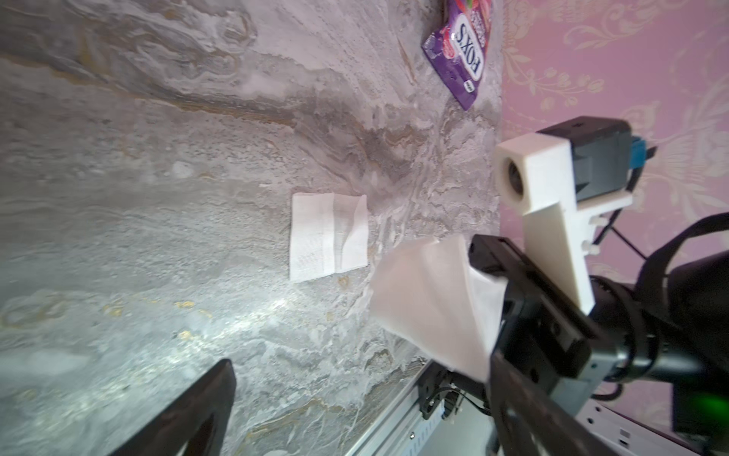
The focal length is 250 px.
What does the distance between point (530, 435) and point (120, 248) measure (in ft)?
0.67

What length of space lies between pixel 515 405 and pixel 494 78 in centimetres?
55.0

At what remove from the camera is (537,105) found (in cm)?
54.5

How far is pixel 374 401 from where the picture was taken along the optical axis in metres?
0.32

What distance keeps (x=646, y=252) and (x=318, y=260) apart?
62.6 cm

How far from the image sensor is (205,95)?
0.17 metres

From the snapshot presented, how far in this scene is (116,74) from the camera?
5.44 inches

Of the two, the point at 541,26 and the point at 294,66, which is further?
the point at 541,26

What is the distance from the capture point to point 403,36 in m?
0.30

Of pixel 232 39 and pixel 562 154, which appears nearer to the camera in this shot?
pixel 562 154

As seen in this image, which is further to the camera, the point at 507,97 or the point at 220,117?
the point at 507,97

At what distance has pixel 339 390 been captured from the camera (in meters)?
0.28

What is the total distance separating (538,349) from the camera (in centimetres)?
13.7

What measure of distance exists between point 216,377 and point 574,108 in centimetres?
68.1

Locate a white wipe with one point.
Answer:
[434, 304]

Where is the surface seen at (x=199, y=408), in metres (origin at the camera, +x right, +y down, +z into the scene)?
(-0.047, 0.050, 0.074)

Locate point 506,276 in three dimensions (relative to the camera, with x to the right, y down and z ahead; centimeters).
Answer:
(8.7, 2.9, 15.3)

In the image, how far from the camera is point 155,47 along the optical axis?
0.15 meters
